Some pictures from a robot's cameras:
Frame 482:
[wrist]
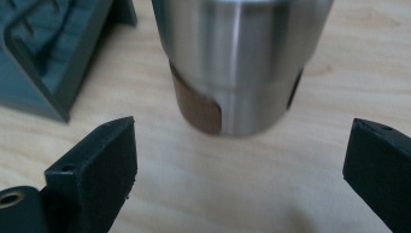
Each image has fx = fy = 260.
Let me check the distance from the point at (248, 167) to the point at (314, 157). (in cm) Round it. 3
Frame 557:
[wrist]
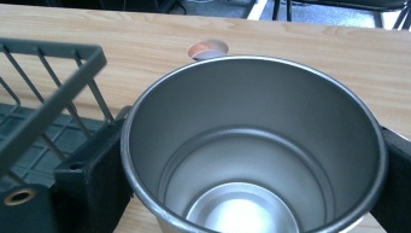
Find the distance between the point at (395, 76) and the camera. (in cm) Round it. 25
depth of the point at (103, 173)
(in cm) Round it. 7
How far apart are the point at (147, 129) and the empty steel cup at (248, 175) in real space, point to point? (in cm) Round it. 6
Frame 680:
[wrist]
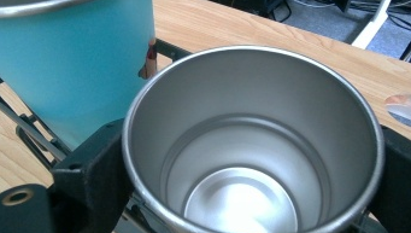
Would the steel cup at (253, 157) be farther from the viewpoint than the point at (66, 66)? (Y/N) Y.
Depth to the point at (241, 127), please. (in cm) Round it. 12
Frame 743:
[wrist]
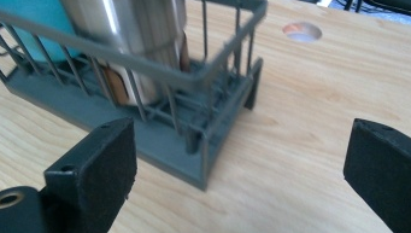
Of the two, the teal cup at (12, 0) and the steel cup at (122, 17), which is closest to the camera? steel cup
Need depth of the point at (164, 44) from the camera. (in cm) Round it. 16
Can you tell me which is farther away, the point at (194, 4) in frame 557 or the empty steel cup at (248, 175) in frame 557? point at (194, 4) in frame 557
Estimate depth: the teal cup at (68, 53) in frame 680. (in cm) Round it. 9
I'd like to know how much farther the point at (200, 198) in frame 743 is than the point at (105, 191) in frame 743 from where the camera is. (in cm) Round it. 12
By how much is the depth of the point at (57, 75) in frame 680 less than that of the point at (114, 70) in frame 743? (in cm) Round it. 6
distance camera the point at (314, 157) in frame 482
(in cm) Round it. 13
